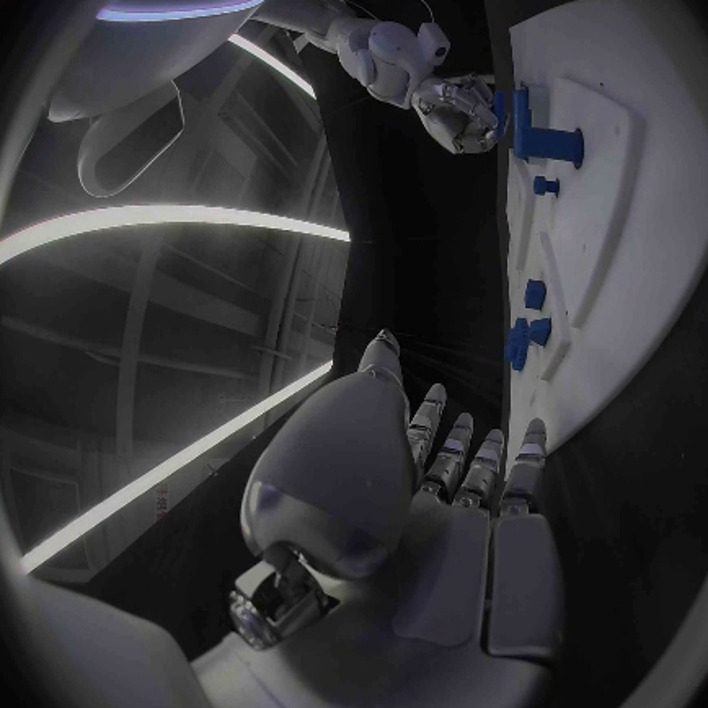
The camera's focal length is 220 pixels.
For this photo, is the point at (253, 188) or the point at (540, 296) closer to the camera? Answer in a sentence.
The point at (540, 296) is the nearer one.
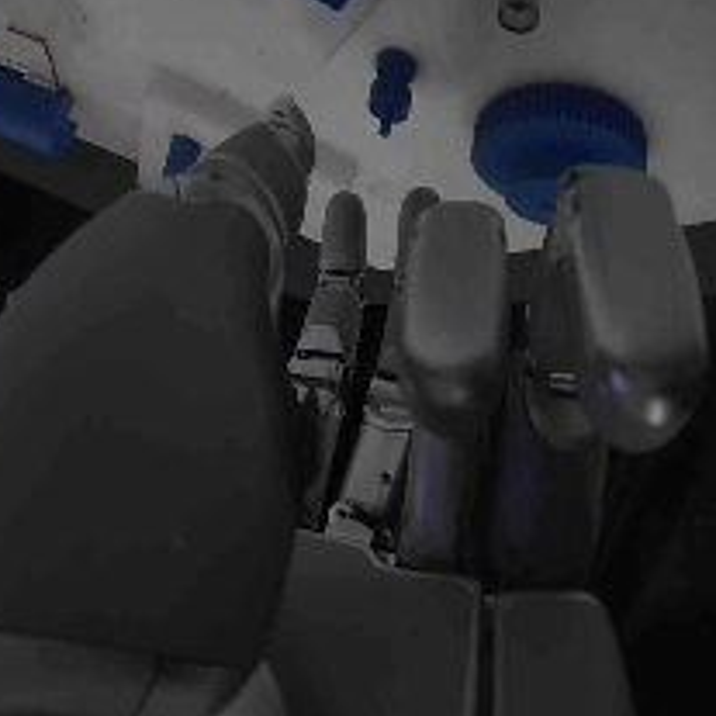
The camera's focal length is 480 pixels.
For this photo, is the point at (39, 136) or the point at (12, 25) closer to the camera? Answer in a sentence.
The point at (12, 25) is the nearer one.
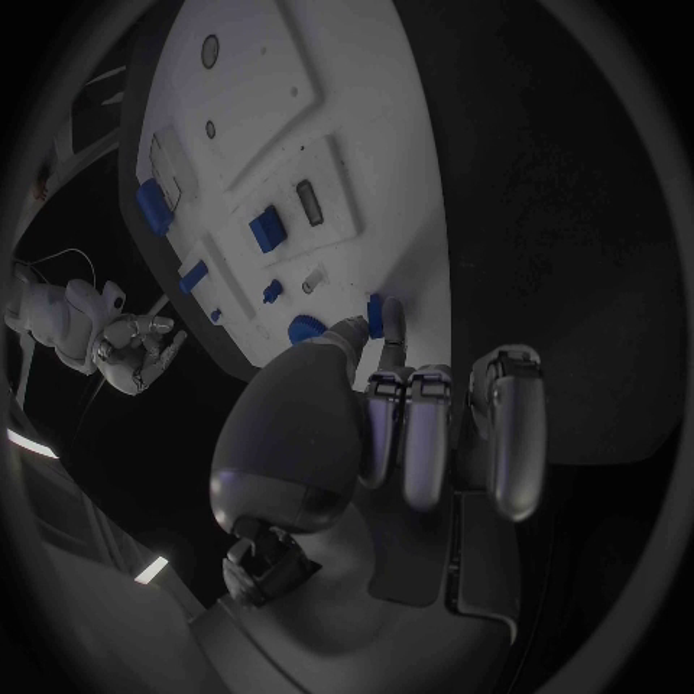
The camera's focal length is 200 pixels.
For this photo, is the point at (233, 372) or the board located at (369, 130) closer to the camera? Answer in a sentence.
The board located at (369, 130) is the nearer one.
